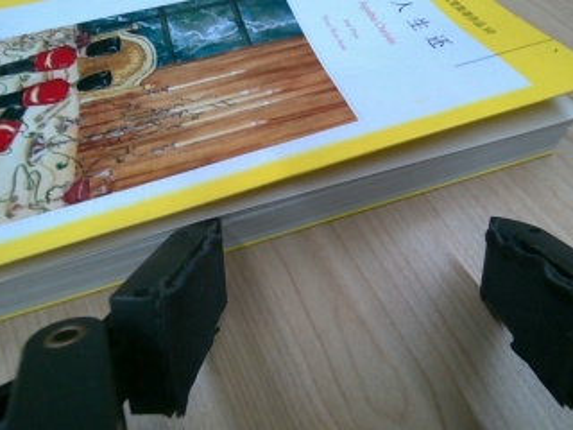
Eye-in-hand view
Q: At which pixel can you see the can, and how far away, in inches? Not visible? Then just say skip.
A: skip
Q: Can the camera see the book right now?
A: yes
